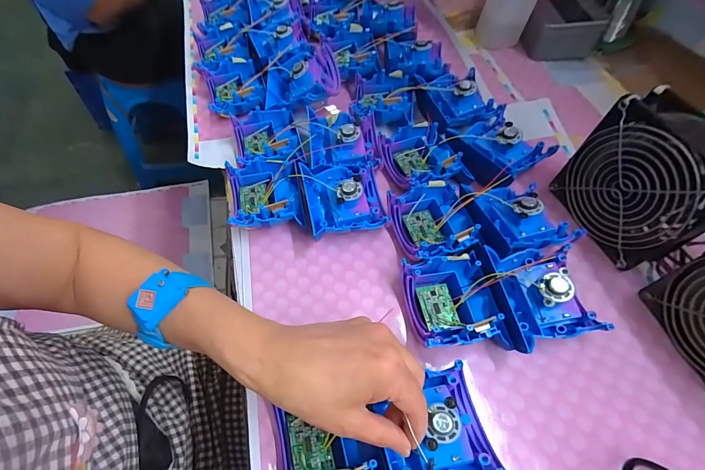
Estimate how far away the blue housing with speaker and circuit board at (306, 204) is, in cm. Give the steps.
Edges: (231, 199), (380, 199)
Actual size: about 16.0 cm
Size in pixels = 380 - 231 = 149 px
Focal length: about 350 px
Depth = focal length * actual size / size in pixels = 350 * 16.0 / 149 = 37.6 cm
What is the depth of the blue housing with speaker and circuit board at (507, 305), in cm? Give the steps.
Edges: (407, 309), (611, 325)
Actual size: about 18.5 cm
Size in pixels = sqrt((611 - 407)^2 + (325 - 309)^2) = 205 px
Depth = focal length * actual size / size in pixels = 350 * 18.5 / 205 = 31.6 cm
